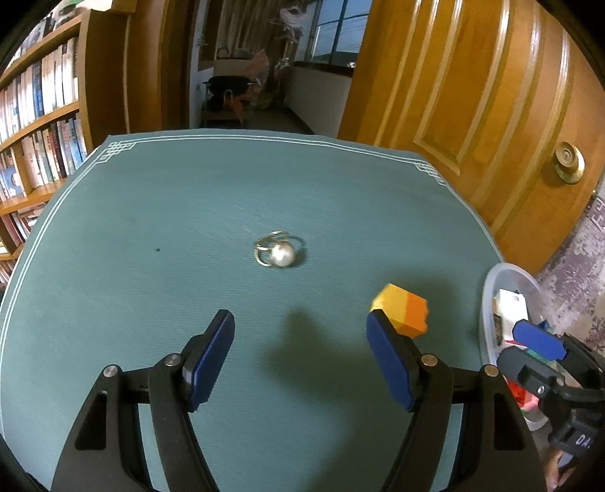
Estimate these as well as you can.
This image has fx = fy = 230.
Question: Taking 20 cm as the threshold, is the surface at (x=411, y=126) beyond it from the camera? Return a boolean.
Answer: true

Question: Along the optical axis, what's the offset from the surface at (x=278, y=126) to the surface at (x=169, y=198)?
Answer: about -242.4 cm

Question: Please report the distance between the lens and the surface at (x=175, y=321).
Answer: about 15.3 cm

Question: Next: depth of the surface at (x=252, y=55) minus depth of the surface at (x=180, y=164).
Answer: about 266.9 cm

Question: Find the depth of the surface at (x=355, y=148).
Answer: about 43.2 cm

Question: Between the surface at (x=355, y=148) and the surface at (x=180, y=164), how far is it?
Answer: about 33.2 cm

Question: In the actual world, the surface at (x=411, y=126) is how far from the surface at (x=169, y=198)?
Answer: about 64.2 cm

